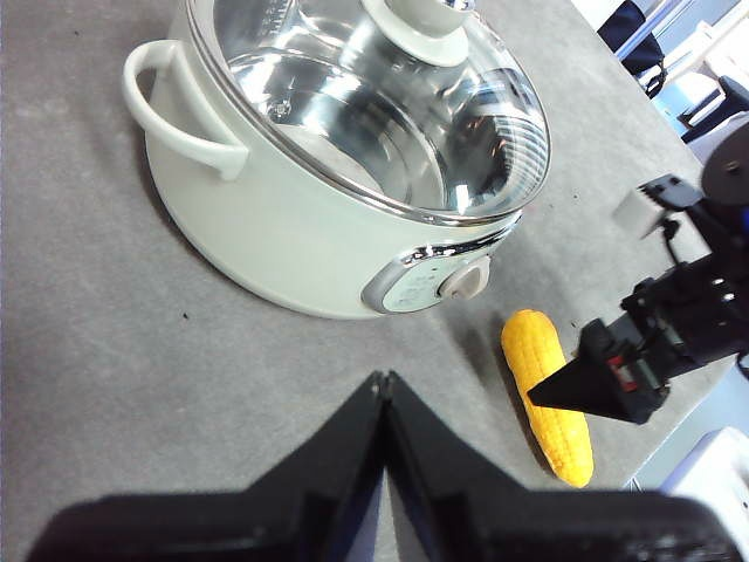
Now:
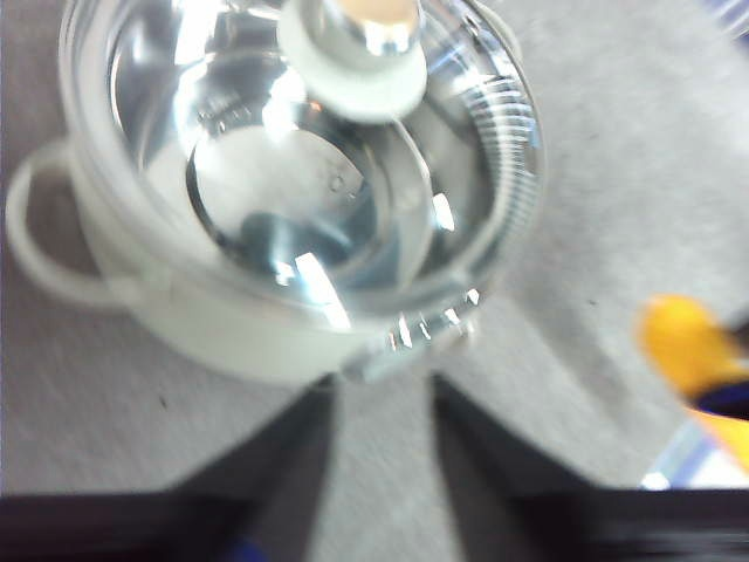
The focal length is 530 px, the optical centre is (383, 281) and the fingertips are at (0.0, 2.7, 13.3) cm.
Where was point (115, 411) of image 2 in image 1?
[140, 313]
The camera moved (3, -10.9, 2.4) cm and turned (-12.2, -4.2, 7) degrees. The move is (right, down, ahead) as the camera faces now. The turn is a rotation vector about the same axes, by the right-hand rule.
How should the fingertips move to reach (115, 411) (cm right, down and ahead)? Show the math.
Match in image 1: (140, 313)
Lens distortion: small
Corrected for the turn = (140, 313) rotated by (12.2, 4.2, -7) degrees = (183, 227)
Parallax in y = 227 - 411 = -184 px
Pixels from centre = 227 - 281 = -54 px
Depth = (focal length × move down - pixels from centre × move ahead) / parallax = (530 × (-10.9) - (-54) × 2.4) / (-184) = (-5777 - (-129.6)) / (-184) = -5647.4 / (-184) = 30.7 cm
Right of the camera = (x - centre x) × depth / focal length = (115 - 383) × 30.7 / 530 = -15.5 cm
Down from the camera = (y - centre y) × depth / focal length = (411 - 281) × 30.7 / 530 = 7.5 cm
From the fingertips = (right, down, depth) - fingertips = (-15.5, 7.5, 30.7) - (0.0, 2.7, 13.3) = (-15.5, 4.8, 17.4) cm
If I closed now, would that point be between the fingertips? no
